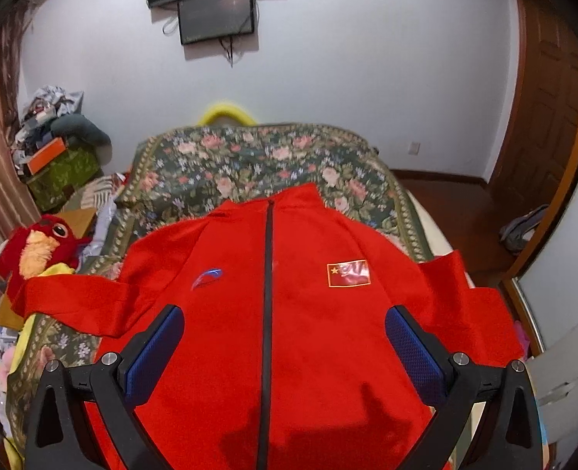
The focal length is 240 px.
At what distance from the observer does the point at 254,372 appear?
9.37 inches

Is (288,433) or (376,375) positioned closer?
(288,433)

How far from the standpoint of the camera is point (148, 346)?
7.2 cm

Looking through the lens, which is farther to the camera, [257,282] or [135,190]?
[135,190]

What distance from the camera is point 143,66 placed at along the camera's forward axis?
94.1 centimetres

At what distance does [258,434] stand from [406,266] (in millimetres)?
329

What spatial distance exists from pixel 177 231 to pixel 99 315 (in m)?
0.22

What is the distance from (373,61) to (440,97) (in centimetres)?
54.6

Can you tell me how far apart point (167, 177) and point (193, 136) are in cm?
17.2

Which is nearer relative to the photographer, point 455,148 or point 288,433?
point 288,433

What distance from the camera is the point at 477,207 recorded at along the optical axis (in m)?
1.40

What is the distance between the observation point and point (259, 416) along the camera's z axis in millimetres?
198

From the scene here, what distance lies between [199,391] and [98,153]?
1840 mm

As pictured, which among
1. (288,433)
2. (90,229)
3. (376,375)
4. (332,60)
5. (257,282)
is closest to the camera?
(288,433)

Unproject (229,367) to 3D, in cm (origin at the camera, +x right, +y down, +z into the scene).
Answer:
(-6.9, 15.5, 24.1)

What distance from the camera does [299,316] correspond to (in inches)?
11.20

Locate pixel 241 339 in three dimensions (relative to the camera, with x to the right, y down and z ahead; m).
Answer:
(-0.057, 0.127, 0.266)

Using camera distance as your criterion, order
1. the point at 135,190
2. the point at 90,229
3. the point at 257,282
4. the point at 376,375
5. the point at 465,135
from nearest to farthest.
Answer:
1. the point at 376,375
2. the point at 257,282
3. the point at 135,190
4. the point at 90,229
5. the point at 465,135

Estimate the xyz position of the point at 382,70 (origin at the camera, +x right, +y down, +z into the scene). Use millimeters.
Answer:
(560, -977, 1085)

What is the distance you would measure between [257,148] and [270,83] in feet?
2.65

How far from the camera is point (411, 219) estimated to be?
48.8 centimetres

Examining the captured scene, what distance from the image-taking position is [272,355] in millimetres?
253

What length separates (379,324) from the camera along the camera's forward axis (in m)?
0.27
